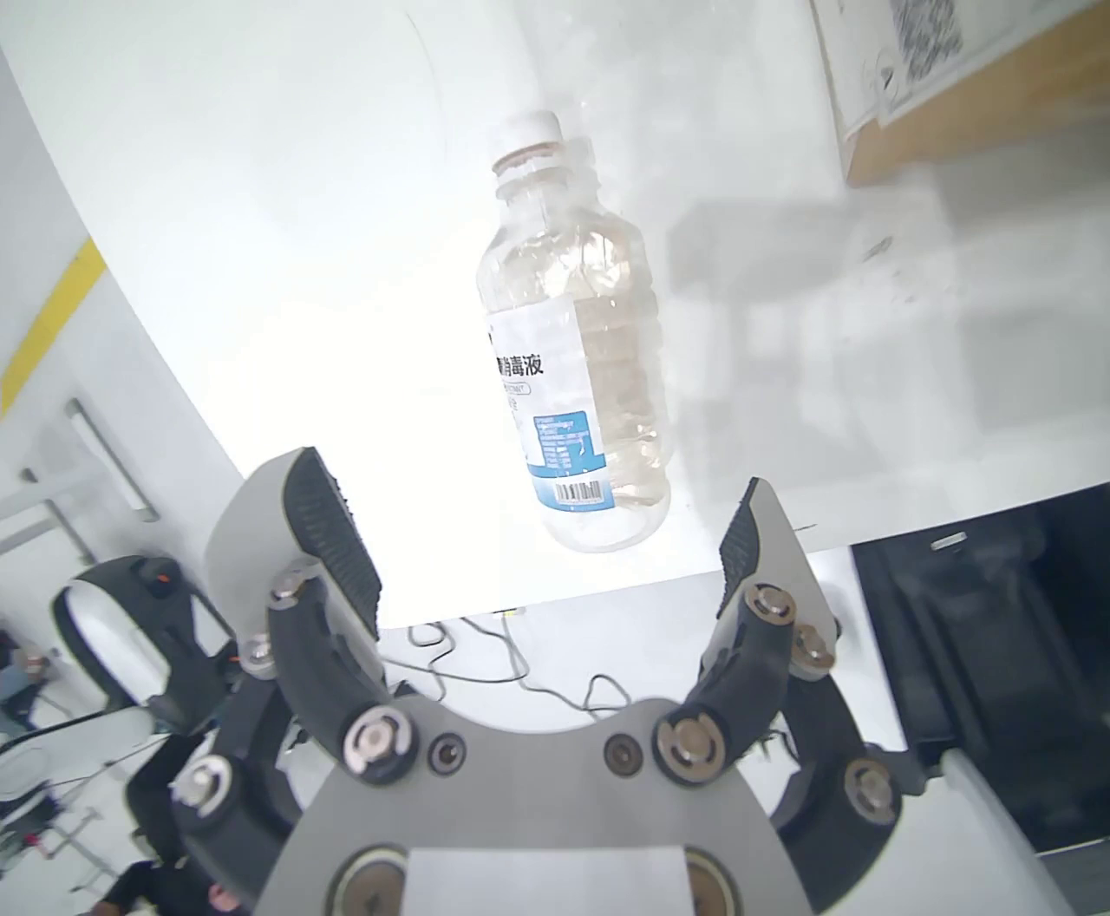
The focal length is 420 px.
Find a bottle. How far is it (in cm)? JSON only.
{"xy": [577, 347], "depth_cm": 15.6}
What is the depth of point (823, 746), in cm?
6.8
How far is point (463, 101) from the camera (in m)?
0.191
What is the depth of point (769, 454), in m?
0.218
